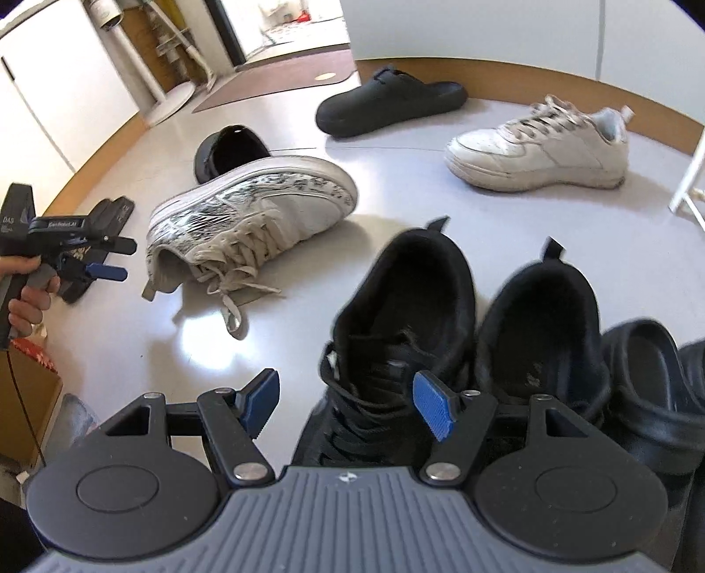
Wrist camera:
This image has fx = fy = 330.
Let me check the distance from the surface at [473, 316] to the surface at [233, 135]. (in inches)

19 in

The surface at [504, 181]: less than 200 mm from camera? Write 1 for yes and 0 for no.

0

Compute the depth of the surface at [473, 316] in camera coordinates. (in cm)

22 cm

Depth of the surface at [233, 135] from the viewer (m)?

0.47 m

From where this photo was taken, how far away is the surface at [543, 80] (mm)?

449 mm

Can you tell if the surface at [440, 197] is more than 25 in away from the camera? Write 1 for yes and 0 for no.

0

